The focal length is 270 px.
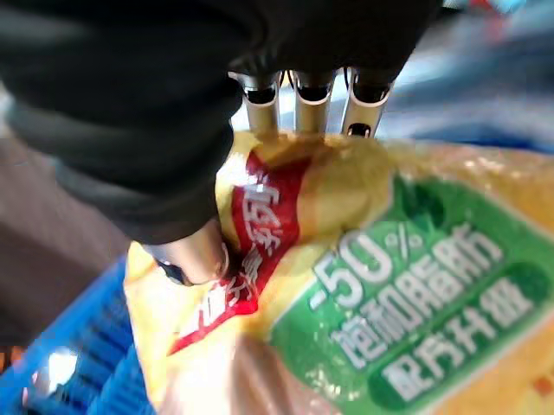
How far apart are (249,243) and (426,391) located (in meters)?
0.067

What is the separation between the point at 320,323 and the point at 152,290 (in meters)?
0.073

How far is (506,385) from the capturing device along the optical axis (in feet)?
0.224

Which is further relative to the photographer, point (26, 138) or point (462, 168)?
point (462, 168)

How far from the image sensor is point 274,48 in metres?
0.063

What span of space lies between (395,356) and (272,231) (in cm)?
5.3

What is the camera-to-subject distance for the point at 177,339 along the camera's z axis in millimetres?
102

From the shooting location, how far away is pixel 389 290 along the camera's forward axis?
0.078 meters

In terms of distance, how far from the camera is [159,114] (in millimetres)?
52

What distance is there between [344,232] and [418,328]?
0.033 metres

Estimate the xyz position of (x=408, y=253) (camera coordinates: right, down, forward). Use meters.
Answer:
(0.042, 0.010, 0.079)

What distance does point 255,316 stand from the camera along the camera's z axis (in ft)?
0.293

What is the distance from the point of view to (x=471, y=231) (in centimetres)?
7.5

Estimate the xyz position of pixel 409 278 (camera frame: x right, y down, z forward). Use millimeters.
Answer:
(41, 16, 77)

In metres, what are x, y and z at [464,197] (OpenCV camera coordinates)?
(0.058, -0.007, 0.079)

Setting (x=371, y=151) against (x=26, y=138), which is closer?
(x=26, y=138)

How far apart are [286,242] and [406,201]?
41 mm

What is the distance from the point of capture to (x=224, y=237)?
105mm

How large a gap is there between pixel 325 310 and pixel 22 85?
3.41 inches

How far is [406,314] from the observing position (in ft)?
0.246

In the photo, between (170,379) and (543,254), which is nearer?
(543,254)
